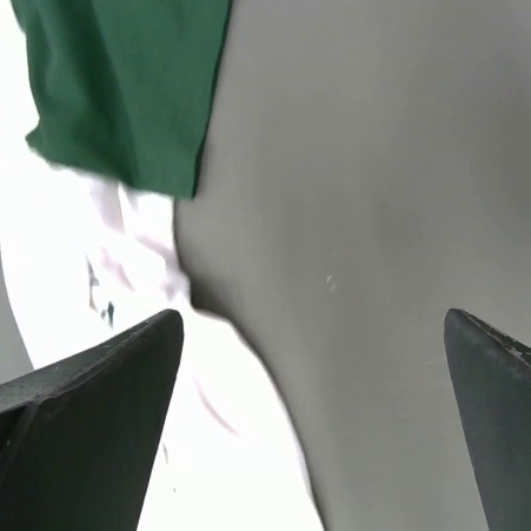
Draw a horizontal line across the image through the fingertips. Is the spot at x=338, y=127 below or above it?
Above.
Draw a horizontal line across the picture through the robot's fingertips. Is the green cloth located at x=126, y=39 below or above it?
Above.
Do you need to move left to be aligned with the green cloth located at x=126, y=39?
Yes.
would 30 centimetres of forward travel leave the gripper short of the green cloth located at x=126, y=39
No.
